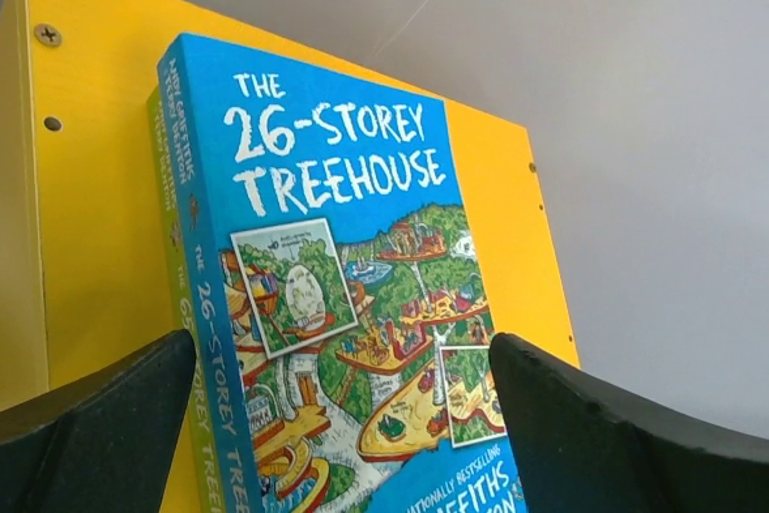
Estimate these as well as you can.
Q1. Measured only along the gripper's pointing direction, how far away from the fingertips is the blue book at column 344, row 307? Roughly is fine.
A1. About 2cm, forward only.

